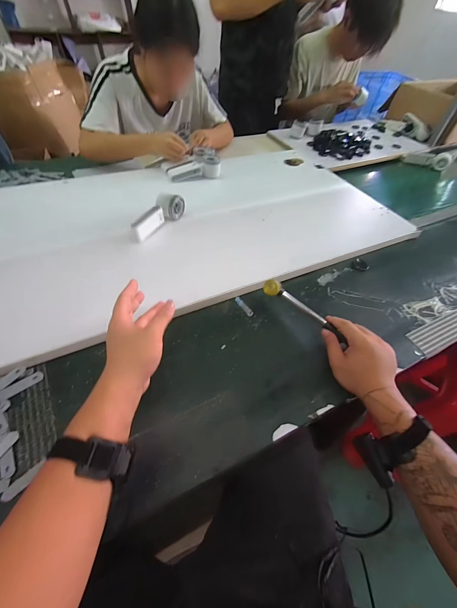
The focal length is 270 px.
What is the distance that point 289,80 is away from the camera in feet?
4.106

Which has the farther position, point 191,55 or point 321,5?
point 321,5

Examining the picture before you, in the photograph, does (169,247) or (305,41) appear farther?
(305,41)

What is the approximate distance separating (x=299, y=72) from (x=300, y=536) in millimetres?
1664

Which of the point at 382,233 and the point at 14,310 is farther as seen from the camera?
the point at 382,233

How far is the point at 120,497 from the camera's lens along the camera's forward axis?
0.320 metres

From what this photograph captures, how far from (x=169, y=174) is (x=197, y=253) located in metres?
0.280

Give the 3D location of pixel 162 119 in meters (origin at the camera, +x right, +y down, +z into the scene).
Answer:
(-0.238, -0.667, 0.957)

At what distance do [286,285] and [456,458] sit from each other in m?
0.382

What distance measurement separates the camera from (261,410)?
0.411 m

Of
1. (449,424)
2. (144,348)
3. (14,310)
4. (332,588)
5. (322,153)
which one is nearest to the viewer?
(144,348)

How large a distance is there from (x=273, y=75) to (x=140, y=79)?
0.568 m

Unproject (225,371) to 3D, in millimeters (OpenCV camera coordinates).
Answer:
(-4, 115, 451)

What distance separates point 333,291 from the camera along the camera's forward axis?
1.960 ft

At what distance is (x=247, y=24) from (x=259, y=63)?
0.120 metres

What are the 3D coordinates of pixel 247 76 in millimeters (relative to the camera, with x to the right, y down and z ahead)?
(77, -915, 1065)

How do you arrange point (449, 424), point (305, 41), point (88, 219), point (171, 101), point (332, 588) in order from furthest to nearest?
point (305, 41), point (171, 101), point (449, 424), point (88, 219), point (332, 588)

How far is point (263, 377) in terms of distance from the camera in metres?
0.448

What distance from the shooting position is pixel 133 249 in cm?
66.7

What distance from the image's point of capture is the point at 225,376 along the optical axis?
445 mm

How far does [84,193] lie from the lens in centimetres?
69.6

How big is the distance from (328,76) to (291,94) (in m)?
0.193

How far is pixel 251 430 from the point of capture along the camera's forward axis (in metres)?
0.391
